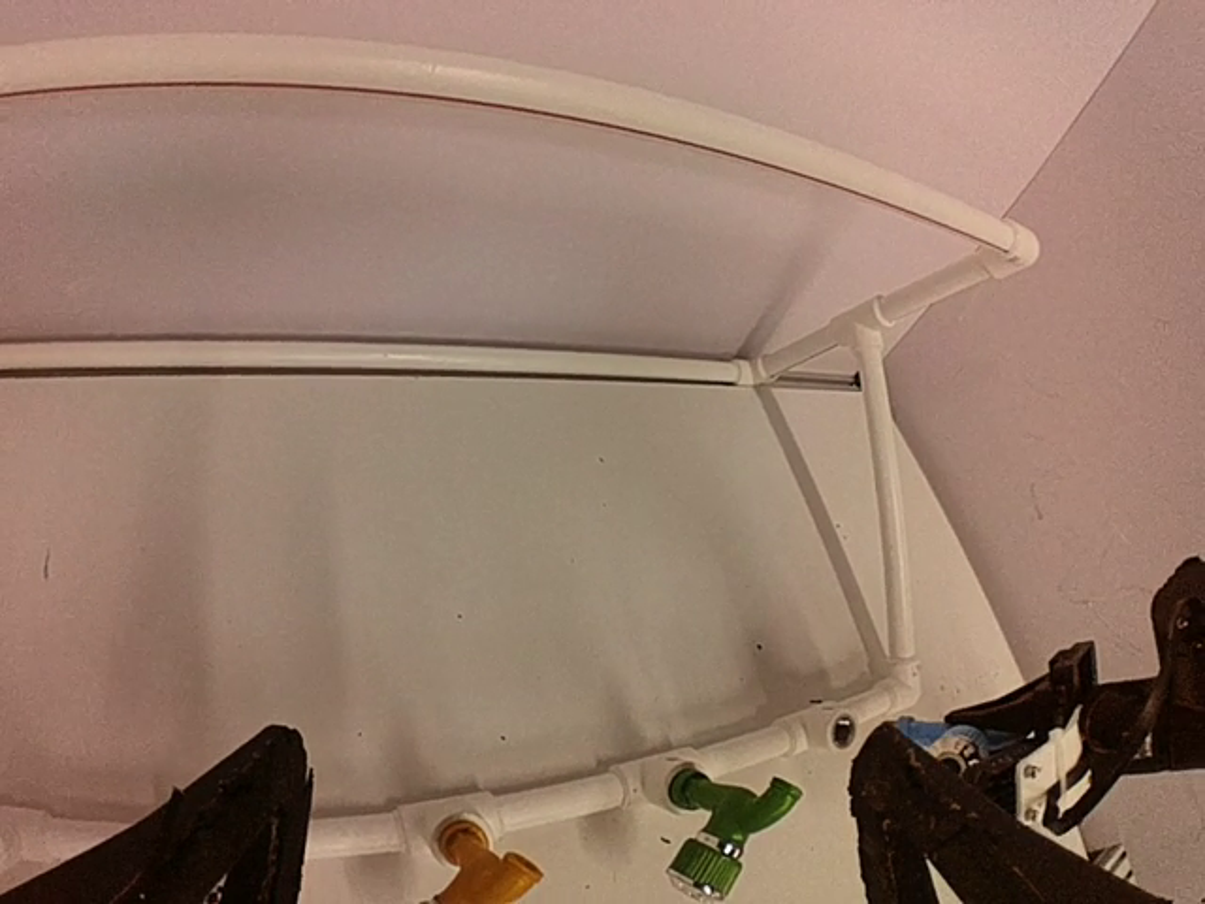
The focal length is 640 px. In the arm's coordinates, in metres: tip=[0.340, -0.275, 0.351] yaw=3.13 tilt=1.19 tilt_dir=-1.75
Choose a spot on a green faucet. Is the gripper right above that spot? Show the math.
Green faucet: at (705, 871)
Going straight down, the gripper lands at: (384, 850)
Offset right in the picture ≈ 0.160 m
Offset up in the picture ≈ -0.009 m
Picture right, in the arm's axes = (cos(yaw), sin(yaw)) = (cos(3.13), sin(3.13)) = (-1.000, 0.012)
Picture up, in the arm's axes = (-sin(yaw), cos(yaw)) = (-0.012, -1.000)
Move = offset right × picture right + offset up × picture up = 0.160 × (-1.000, 0.012) + (-0.009) × (-0.012, -1.000) = (-0.160, 0.011) m
Goal = tip + move = (0.340, -0.275) + (-0.160, 0.011) = (0.180, -0.264) m
Length of the move = √((-0.160)² + 0.011²) = 0.160 m
Lined up (within 0.02 m)? 0.160 ≥ 0.02, so no
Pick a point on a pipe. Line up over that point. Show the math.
Pipe: at (270, 61)
Going straight down, the gripper lands at: (384, 850)
Offset right in the picture ≈ -0.135 m
Offset up in the picture ≈ 0.223 m
Picture right, in the arm's axes = (cos(yaw), sin(yaw)) = (cos(3.13), sin(3.13)) = (-1.000, 0.012)
Picture up, in the arm's axes = (-sin(yaw), cos(yaw)) = (-0.012, -1.000)
Move = offset right × picture right + offset up × picture up = -0.135 × (-1.000, 0.012) + 0.223 × (-0.012, -1.000) = (0.132, -0.225) m
Goal = tip + move = (0.340, -0.275) + (0.132, -0.225) = (0.472, -0.500) m
Length of the move = √(0.132² + (-0.225)²) = 0.261 m
Already lined up (within 0.02 m)? 0.261 ≥ 0.02, so no
